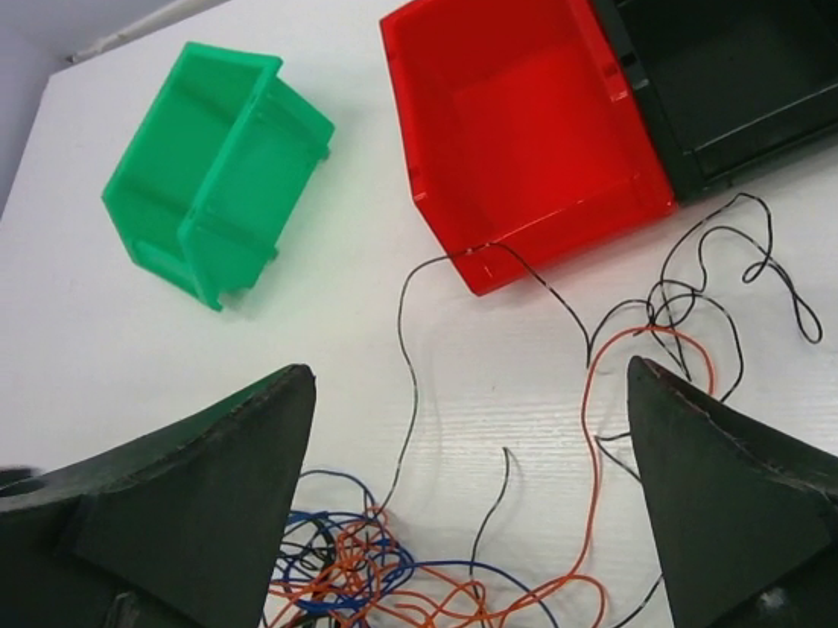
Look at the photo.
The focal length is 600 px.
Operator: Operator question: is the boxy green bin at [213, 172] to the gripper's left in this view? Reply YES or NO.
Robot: YES
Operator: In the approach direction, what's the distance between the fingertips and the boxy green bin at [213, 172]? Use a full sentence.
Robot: Measured along the approach axis, the fingertips are short of the boxy green bin at [213, 172] by 24.3 centimetres.
